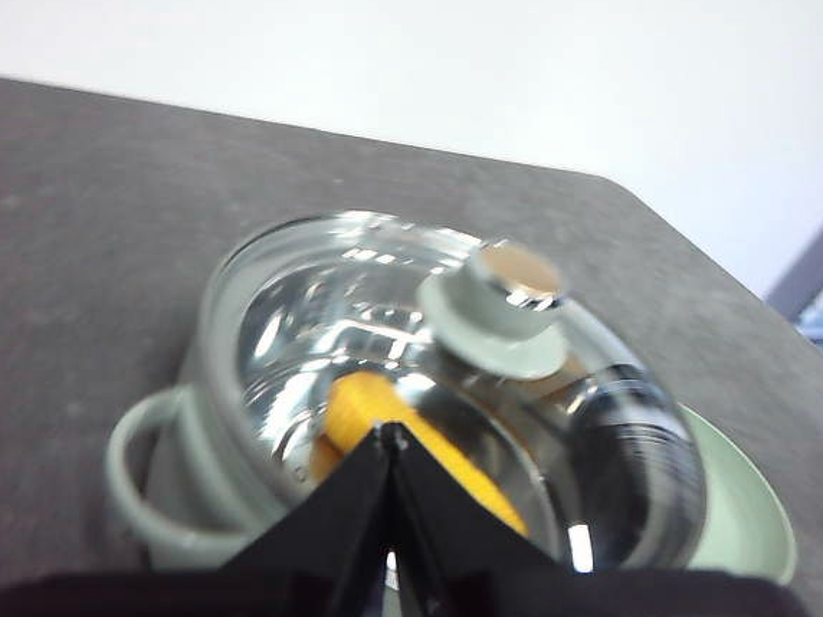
Hey, how wide's the knob @ (x=501, y=305)? (Unit: m) -> ~0.056 m.
What's farther from the viewpoint: the knob @ (x=501, y=305) or the corn @ (x=364, y=406)? -> The corn.
